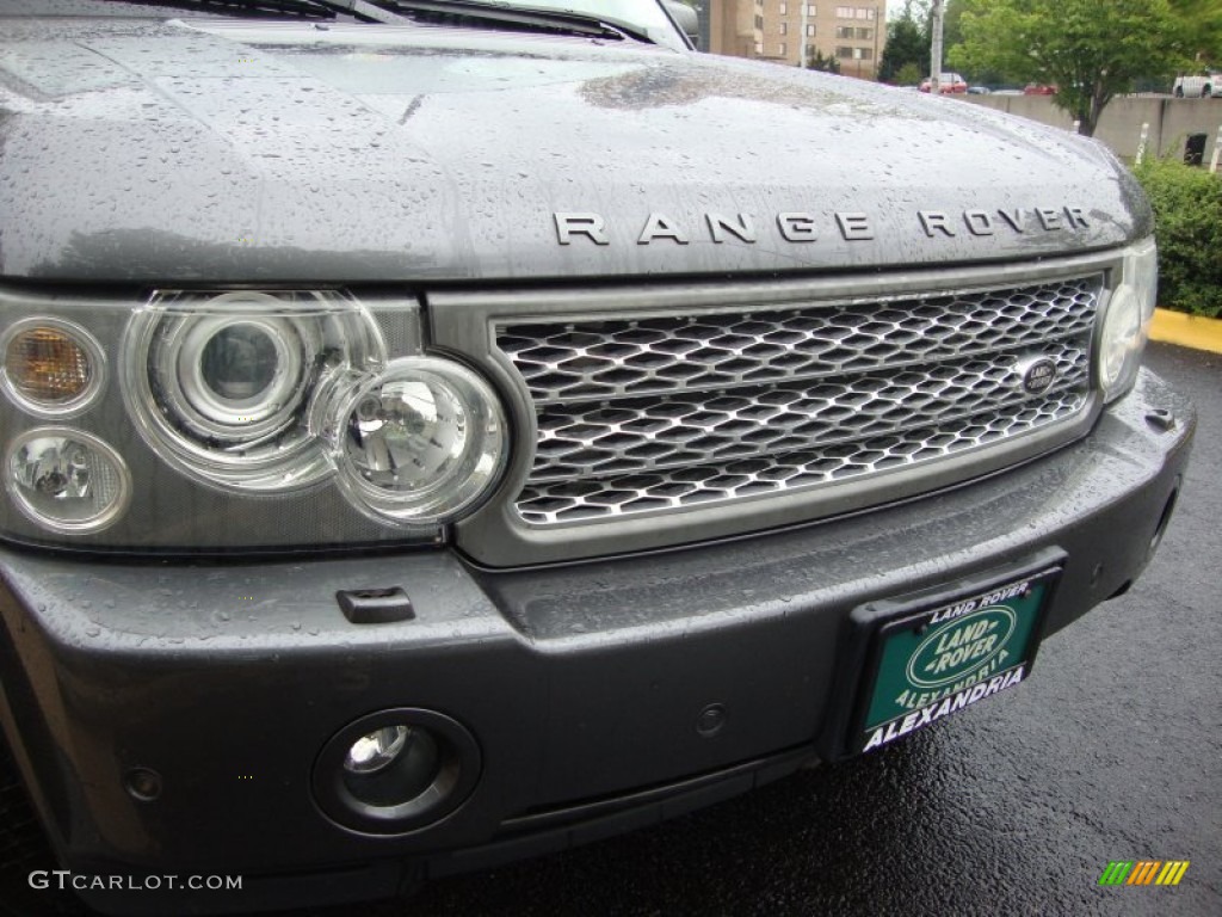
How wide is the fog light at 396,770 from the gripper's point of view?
About 0.15 m
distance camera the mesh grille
About 1.65 m
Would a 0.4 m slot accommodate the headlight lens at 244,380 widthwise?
Yes
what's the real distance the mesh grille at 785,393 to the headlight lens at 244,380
About 0.55 m
